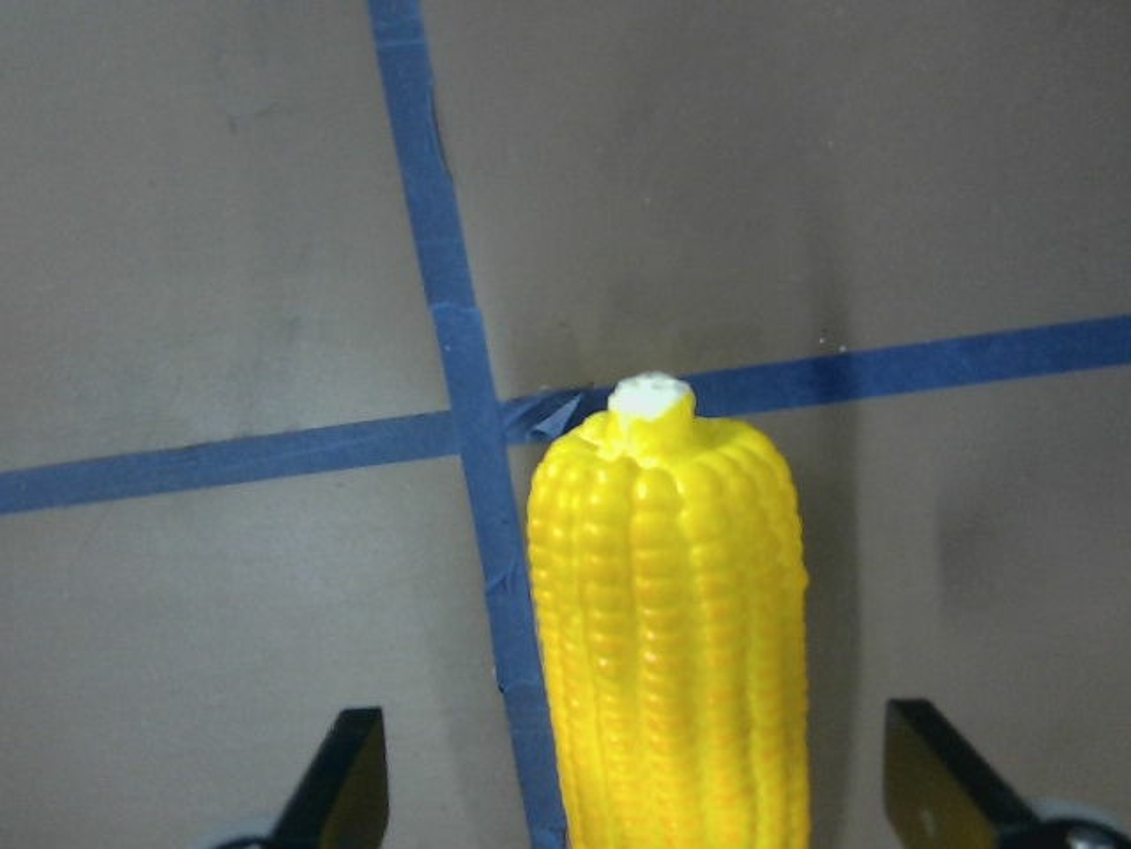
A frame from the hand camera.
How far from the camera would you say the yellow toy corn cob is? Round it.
Around 13 cm.

